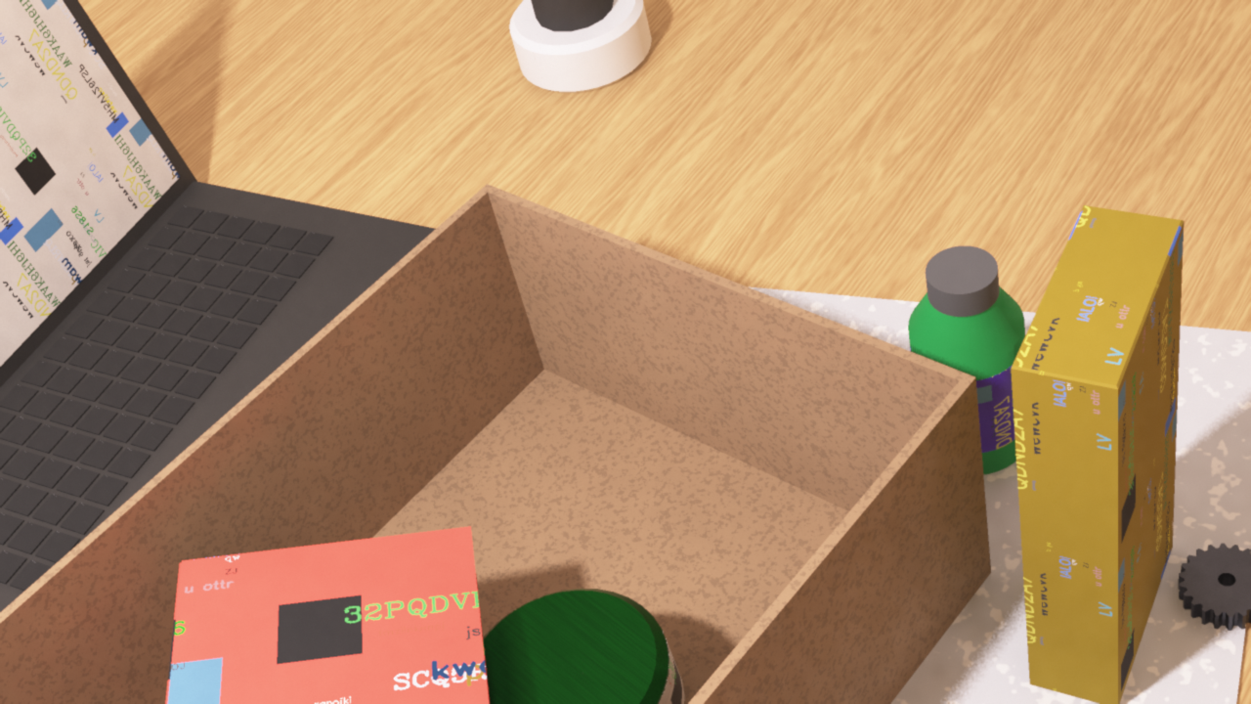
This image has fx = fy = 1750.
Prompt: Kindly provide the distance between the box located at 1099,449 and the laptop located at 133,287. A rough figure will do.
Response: About 23 in

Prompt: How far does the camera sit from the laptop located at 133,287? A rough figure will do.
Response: About 39 in

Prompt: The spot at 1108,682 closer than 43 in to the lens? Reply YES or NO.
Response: YES

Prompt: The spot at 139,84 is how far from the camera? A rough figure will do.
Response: About 46 in

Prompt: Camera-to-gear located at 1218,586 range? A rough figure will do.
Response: About 28 in

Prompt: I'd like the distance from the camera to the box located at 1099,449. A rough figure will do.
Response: About 23 in

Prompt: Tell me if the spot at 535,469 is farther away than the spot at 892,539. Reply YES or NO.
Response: YES

